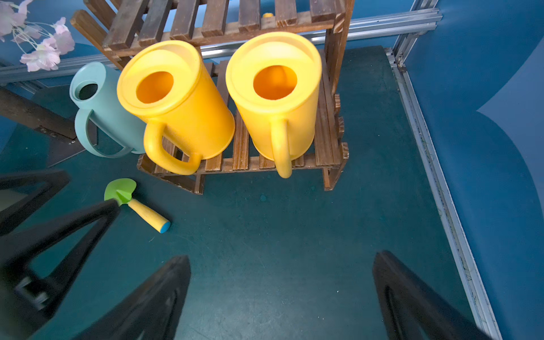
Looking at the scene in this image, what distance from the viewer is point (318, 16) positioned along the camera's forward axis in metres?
0.20

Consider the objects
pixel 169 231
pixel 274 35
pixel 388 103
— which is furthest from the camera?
pixel 388 103

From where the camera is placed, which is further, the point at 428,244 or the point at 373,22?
the point at 373,22

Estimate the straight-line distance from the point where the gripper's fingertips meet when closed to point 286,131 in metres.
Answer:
0.11

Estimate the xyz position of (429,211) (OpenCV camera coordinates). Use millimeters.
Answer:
(299, 84, 360)

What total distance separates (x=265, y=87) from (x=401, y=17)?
46.6 centimetres

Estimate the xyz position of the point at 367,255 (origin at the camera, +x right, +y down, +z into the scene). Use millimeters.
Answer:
(176, 156, 349)

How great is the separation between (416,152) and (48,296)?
54.4 cm

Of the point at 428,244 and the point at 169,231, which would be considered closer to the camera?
the point at 428,244

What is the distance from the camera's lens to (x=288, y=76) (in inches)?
7.47

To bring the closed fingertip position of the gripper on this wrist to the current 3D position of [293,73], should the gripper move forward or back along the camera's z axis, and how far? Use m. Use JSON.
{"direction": "forward", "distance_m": 0.086}

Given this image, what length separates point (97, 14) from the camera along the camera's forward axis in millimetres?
232

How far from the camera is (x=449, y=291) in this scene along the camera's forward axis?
1.031 feet

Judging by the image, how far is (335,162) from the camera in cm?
26.3

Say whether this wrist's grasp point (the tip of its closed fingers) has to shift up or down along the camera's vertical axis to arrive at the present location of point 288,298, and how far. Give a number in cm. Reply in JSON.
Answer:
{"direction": "down", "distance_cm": 17.4}

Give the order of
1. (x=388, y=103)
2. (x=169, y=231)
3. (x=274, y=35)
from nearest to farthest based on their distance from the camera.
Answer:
(x=274, y=35)
(x=169, y=231)
(x=388, y=103)

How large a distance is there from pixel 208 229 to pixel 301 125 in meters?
0.31

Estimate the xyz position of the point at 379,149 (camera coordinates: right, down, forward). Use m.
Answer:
(0.237, -0.030, 0.418)

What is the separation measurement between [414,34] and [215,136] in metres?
0.54

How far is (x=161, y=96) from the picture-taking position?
0.726ft

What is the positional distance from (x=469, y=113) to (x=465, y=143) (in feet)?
0.17

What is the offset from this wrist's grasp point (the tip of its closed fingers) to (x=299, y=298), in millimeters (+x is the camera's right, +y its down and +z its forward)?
(45, 173, 245)

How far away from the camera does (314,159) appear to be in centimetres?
27.5

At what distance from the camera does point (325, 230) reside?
37.4 centimetres

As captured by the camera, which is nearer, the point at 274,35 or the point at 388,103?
the point at 274,35

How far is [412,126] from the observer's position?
1.406 ft

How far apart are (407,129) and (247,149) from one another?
36.9 cm
